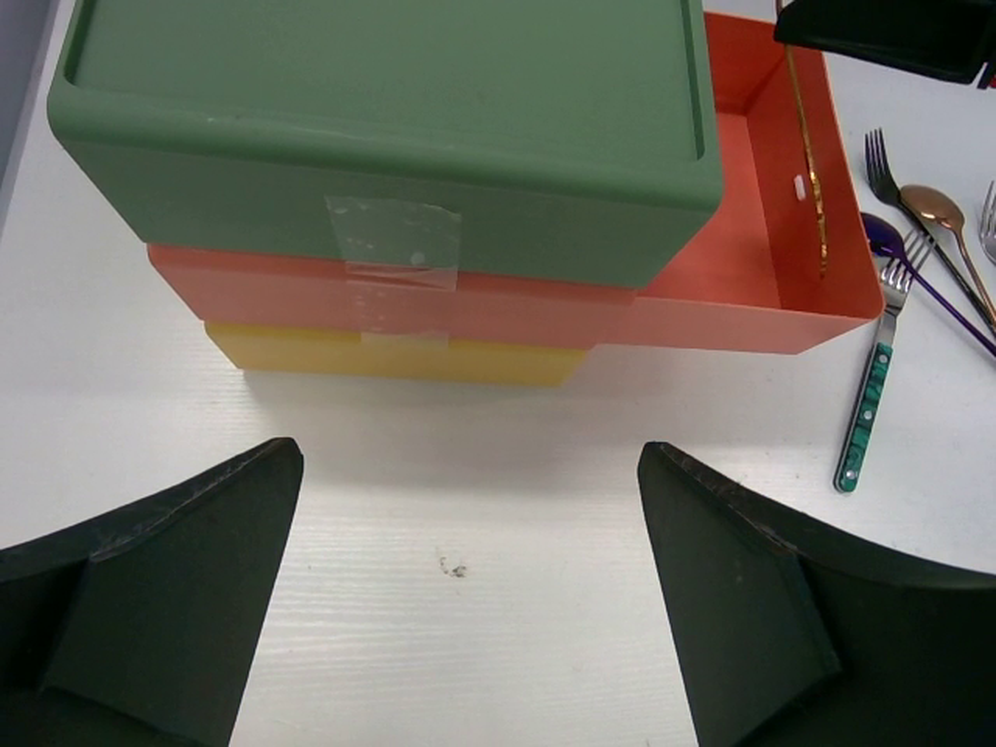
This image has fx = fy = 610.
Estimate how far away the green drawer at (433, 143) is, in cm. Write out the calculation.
Real size ≈ 19.1 cm
Endpoints: (63, 143), (716, 143)
Size in pixels = 716 - 63 = 653 px
Distance = focal length · real size / size in pixels = 610 · 19.1 / 653 = 17.8 cm
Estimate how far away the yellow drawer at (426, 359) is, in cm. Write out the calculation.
Real size ≈ 18.9 cm
Endpoints: (218, 345), (574, 369)
Size in pixels = √((574 - 218)² + (369 - 345)²) = 357 px
Distance = focal length · real size / size in pixels = 610 · 18.9 / 357 = 32.3 cm
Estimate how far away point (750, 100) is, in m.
0.400
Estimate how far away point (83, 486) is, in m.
0.333
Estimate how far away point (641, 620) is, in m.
0.354
